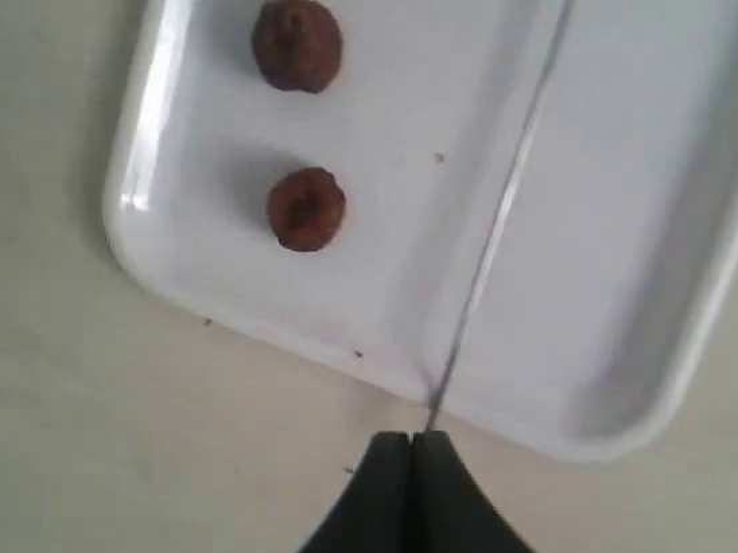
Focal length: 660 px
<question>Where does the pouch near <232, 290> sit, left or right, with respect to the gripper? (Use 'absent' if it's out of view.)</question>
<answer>absent</answer>
